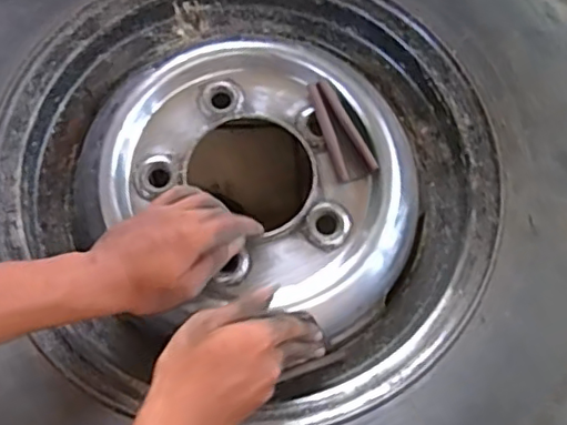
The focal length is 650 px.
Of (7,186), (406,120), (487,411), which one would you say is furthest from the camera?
(406,120)

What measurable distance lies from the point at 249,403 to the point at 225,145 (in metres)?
0.374

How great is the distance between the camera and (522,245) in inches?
21.18

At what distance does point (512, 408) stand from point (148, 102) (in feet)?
1.304

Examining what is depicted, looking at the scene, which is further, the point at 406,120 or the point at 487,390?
the point at 406,120

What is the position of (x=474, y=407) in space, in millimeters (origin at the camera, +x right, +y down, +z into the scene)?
(143, 146, 487)

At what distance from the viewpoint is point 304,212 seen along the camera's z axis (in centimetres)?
58.0

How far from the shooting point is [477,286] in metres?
0.542

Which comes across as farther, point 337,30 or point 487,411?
point 337,30

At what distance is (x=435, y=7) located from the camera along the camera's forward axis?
0.600 metres

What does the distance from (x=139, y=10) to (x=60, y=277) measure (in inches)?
11.48

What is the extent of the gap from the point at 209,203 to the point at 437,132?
237 millimetres

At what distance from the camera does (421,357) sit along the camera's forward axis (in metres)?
0.526

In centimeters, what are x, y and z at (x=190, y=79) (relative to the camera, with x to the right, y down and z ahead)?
(-8.7, -12.5, 60.6)

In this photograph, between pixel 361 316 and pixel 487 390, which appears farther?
pixel 361 316

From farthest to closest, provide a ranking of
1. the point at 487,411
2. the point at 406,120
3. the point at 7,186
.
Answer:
the point at 406,120 → the point at 7,186 → the point at 487,411

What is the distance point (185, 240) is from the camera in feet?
1.638

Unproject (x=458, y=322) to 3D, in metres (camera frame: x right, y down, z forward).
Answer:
(0.144, 0.090, 0.533)

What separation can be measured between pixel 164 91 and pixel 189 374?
0.901 ft

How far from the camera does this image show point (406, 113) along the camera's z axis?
0.639 m

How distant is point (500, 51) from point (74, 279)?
41.4 cm

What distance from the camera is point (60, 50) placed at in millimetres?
593

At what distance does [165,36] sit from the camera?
0.651 m
